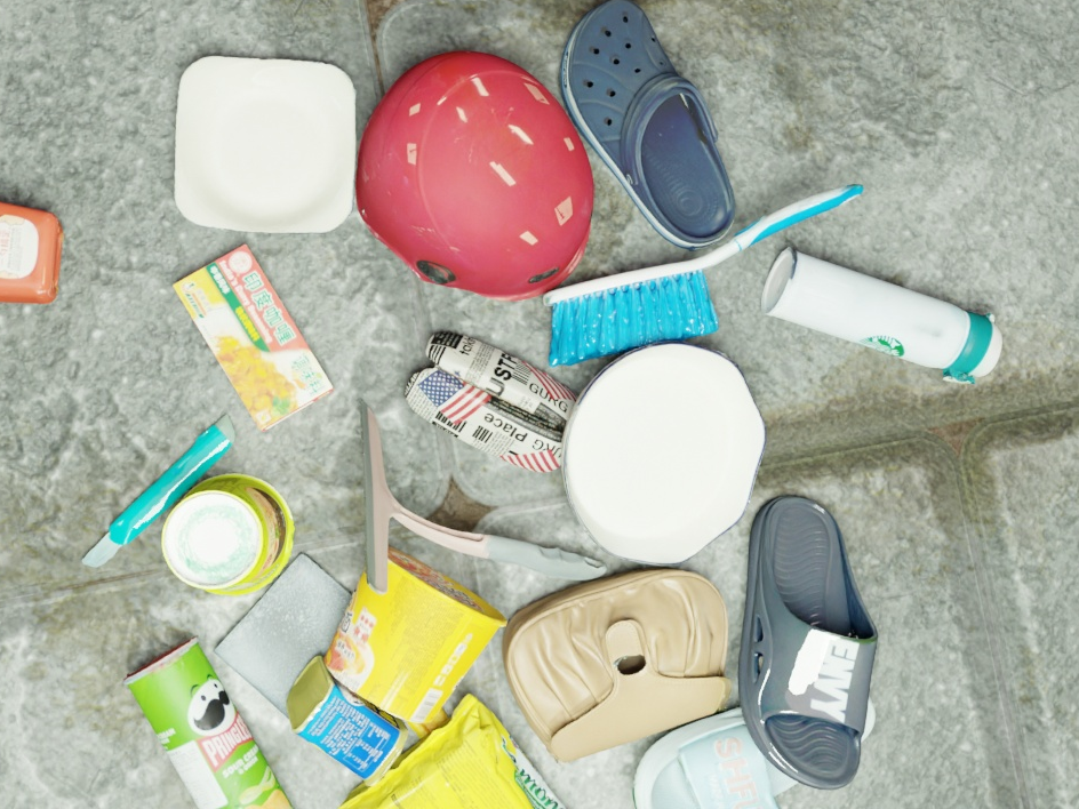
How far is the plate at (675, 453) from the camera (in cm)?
95.9
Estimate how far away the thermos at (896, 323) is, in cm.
100.8
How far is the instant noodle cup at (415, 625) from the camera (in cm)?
90.7
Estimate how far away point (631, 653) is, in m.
0.890
